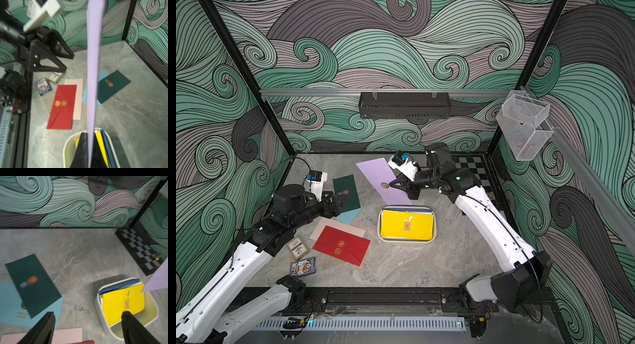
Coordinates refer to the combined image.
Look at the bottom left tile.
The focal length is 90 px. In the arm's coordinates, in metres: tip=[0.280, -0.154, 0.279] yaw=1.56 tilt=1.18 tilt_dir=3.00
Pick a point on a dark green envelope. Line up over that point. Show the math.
Dark green envelope: at (32, 285)
Spot straight below the gripper: (63, 335)
Offset right in the picture ≈ -0.131 m
Offset up in the picture ≈ 0.137 m
Picture right, in the arm's axes = (cos(yaw), sin(yaw)) = (cos(1.56), sin(1.56)) = (0.011, 1.000)
Picture up, in the arm's axes = (-sin(yaw), cos(yaw)) = (-1.000, 0.011)
Move = offset right × picture right + offset up × picture up = -0.131 × (0.011, 1.000) + 0.137 × (-1.000, 0.011) = (-0.138, -0.129) m
Goal = tip + move = (0.280, -0.154) + (-0.138, -0.129) = (0.142, -0.283) m
Distance to move = √((-0.138)² + (-0.129)²) = 0.189 m
Lined up to begin with (within 0.02 m)? 0.189 ≥ 0.02, so no
